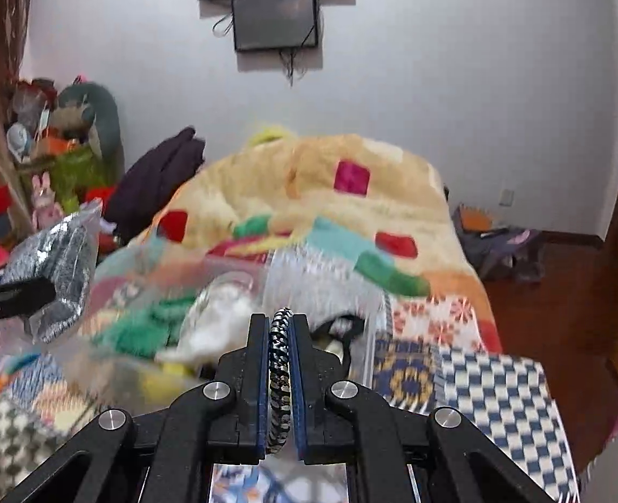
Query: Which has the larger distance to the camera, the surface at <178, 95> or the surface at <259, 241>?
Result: The surface at <178, 95>
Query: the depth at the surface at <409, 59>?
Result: 134cm
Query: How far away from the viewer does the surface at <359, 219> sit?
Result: 71cm
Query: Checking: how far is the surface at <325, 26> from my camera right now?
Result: 130cm
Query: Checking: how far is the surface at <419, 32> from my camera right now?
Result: 126cm
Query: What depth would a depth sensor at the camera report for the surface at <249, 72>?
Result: 145cm
